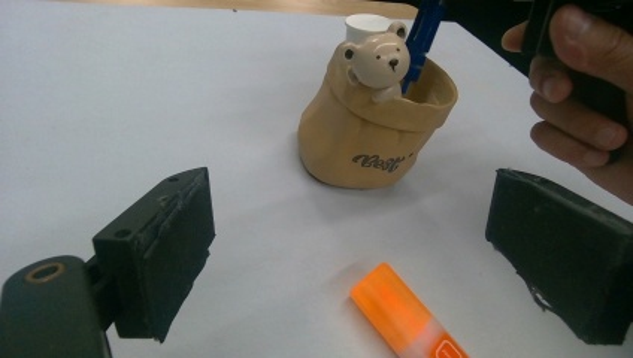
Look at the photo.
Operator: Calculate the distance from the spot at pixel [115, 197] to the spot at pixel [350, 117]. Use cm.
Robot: 13.4 centimeters
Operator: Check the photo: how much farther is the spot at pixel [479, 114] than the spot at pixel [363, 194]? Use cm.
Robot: 13.3 centimeters
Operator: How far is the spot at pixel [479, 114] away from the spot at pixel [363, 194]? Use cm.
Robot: 21.7 centimeters
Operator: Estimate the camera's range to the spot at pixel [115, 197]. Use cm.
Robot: 17.2 centimeters
